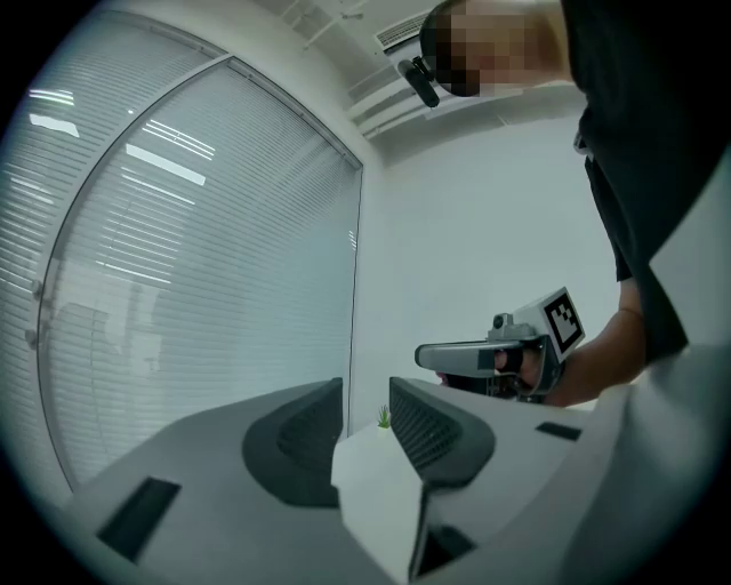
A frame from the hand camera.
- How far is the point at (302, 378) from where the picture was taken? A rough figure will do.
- 59 cm
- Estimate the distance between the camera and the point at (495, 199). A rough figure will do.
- 76 cm
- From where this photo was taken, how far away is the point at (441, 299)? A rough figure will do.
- 84 cm
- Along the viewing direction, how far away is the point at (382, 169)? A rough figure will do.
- 129 cm
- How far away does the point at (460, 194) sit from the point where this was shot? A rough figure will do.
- 88 cm
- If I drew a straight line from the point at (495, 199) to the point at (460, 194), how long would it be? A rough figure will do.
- 20 cm
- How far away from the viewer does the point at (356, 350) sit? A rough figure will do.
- 85 cm
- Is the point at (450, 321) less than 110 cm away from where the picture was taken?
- yep
